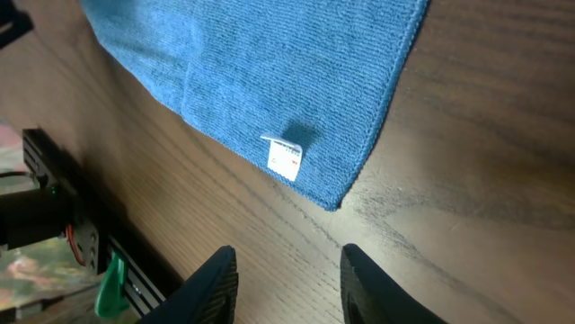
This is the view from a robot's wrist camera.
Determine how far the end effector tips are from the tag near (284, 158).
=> 8.8 centimeters
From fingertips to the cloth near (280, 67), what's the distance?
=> 11.4 centimeters
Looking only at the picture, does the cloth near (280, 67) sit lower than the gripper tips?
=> no
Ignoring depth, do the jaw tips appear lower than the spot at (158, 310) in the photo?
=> no
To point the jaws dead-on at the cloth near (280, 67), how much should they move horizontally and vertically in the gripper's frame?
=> left: 0.3 centimeters, up: 5.0 centimeters
